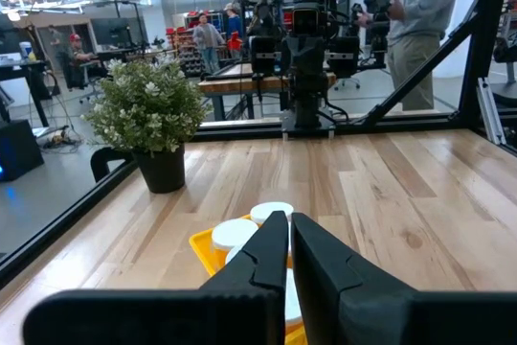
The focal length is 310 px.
- Would cropping away the left half of the photo leave the plant in it?
= no
- Held up as a printed transparency and seen from its reverse side, which side of the white cap at pixel (233, 233) would the plant be on, left or right?
= right
- Rebuilding this photo as paper cutout layers, should the white cap at pixel (233, 233) be placed behind the plant?
= no
